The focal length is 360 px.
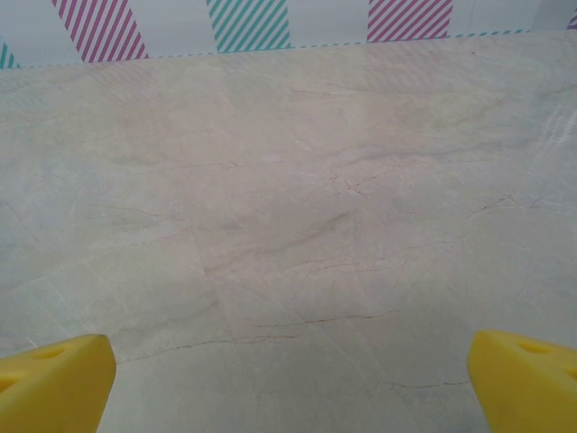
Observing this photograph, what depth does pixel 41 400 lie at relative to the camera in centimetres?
6.9

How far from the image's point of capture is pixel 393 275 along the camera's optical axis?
0.630 ft

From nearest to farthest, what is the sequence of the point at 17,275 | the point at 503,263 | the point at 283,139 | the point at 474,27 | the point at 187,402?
the point at 187,402 → the point at 503,263 → the point at 17,275 → the point at 283,139 → the point at 474,27

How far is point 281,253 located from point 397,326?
0.07m

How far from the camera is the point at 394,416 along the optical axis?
5.83 inches

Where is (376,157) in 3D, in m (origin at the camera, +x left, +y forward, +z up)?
(-0.067, 0.257, 0.044)

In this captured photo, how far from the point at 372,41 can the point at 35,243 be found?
385mm

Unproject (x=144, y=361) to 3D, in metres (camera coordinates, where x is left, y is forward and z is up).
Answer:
(0.069, 0.174, -0.071)

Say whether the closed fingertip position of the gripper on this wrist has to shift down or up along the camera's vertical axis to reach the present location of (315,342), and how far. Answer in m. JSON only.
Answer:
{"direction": "down", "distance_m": 0.026}

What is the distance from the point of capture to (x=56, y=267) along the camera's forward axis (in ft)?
0.71

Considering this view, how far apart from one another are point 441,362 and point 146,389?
0.450 feet

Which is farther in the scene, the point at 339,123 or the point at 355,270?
the point at 339,123

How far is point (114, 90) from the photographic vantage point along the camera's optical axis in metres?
0.36

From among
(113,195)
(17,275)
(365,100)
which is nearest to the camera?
(17,275)

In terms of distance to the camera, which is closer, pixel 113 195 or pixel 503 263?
pixel 503 263

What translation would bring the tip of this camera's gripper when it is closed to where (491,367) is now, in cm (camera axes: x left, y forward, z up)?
(-4.8, -0.8, -0.1)

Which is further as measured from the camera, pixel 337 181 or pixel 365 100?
pixel 365 100

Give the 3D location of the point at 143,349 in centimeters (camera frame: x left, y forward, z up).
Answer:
(7.1, 17.8, -6.7)

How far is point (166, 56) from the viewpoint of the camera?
0.43 meters

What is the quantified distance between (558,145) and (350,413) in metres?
0.23

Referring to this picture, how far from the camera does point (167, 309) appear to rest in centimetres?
19.1

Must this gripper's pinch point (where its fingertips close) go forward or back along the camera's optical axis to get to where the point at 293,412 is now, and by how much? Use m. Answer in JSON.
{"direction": "forward", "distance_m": 0.060}

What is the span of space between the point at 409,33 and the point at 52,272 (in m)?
0.41

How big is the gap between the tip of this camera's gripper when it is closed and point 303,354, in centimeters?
8.2

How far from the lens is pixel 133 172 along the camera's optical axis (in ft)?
0.89

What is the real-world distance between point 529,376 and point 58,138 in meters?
0.36

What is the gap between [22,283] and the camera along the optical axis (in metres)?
0.21
